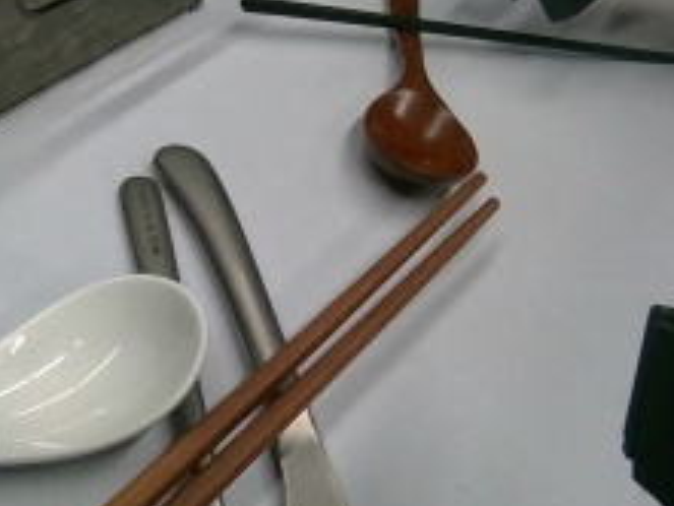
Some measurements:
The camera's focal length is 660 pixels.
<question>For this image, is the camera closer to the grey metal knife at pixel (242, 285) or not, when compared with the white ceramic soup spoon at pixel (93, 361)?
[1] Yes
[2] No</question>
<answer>2</answer>
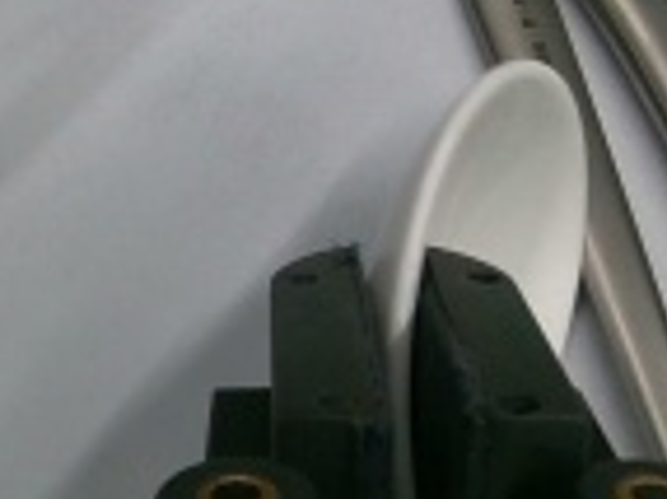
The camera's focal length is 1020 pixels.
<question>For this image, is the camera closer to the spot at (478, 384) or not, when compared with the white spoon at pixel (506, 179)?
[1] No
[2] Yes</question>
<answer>2</answer>
